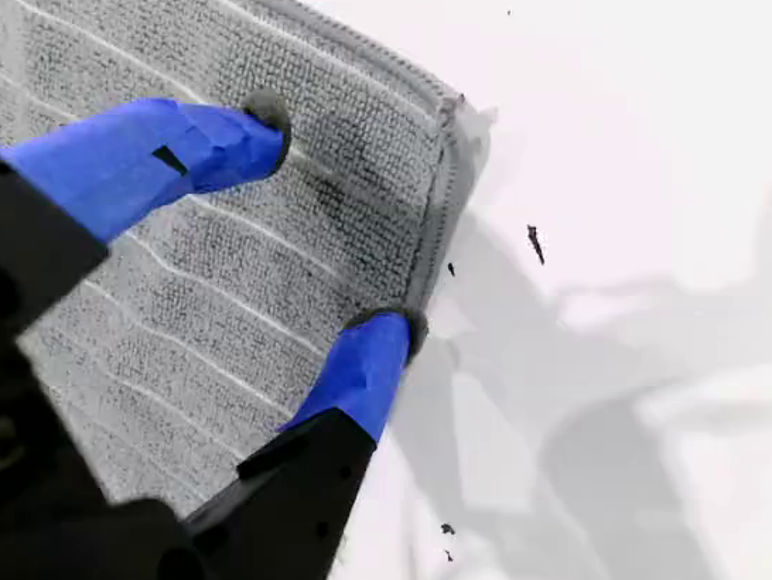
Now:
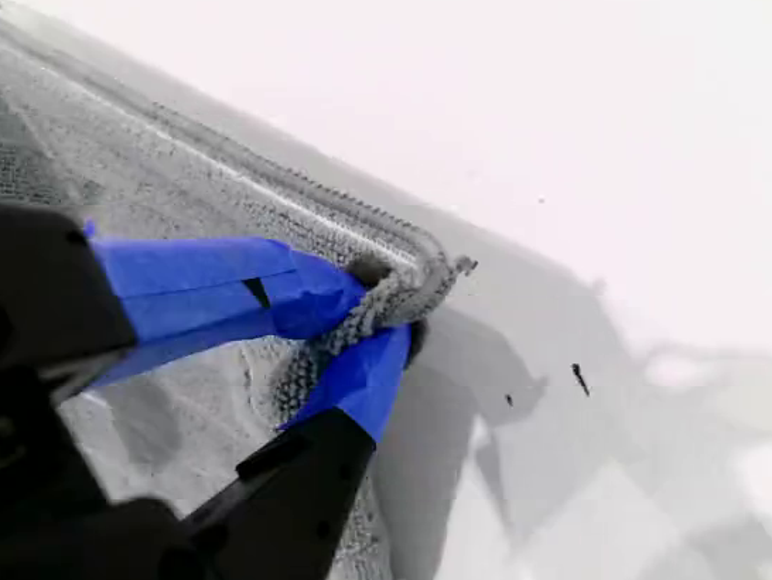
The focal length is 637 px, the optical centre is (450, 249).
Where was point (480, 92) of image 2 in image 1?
out of view
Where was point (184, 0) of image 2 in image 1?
out of view
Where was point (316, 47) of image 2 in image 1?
out of view
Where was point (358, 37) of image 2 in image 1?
out of view
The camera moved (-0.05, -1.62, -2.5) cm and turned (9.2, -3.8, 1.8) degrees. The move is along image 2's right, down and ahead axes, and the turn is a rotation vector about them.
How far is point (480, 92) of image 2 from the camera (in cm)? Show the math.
Same point in image 1: out of view, so can't triangulate
Estimated depth ≈ 15.2 cm
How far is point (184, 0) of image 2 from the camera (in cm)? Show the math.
Same point in image 1: out of view, so can't triangulate
Estimated depth ≈ 18.0 cm
